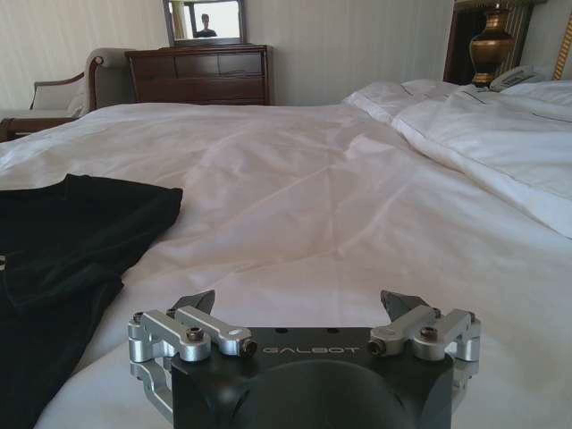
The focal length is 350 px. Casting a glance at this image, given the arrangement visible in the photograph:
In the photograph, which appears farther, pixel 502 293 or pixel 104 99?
pixel 104 99

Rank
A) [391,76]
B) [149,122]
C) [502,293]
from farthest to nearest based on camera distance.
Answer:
[391,76], [149,122], [502,293]

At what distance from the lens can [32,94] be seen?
3.475 m

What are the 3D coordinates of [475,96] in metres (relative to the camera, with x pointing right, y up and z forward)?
(0.460, 0.286, 0.822)

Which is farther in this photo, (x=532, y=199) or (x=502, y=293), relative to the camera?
(x=532, y=199)

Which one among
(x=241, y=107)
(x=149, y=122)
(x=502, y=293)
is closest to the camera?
(x=502, y=293)

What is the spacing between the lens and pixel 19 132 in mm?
1603

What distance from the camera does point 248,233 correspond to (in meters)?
0.438

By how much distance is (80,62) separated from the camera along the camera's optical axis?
3.306m

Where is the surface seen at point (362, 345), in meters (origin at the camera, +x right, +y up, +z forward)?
(0.030, -0.048, 0.130)

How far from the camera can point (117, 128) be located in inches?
39.85

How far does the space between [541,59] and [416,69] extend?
1427 mm

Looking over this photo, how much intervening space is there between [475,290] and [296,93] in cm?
324.0

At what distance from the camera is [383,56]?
3122 mm

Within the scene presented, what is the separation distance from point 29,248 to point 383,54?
3316 millimetres

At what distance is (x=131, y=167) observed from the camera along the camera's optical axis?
0.672 metres

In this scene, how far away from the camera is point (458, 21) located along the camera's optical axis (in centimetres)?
286.4

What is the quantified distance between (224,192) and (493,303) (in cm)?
39.0

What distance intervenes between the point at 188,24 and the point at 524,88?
2.767 m

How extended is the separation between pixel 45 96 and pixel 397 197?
3.919 metres

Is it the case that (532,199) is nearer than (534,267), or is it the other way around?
(534,267)

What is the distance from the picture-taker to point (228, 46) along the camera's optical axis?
9.042ft

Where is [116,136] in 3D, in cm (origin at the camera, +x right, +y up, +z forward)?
(-44.2, 21.7, 93.2)
